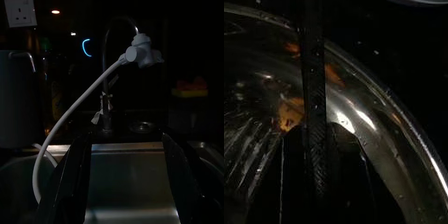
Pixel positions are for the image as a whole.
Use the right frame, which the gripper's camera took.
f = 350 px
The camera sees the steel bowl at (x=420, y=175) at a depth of 6 inches.
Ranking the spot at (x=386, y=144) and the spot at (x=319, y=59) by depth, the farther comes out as the spot at (x=386, y=144).
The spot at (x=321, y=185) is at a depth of 3 inches.
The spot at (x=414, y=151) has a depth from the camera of 6 inches.
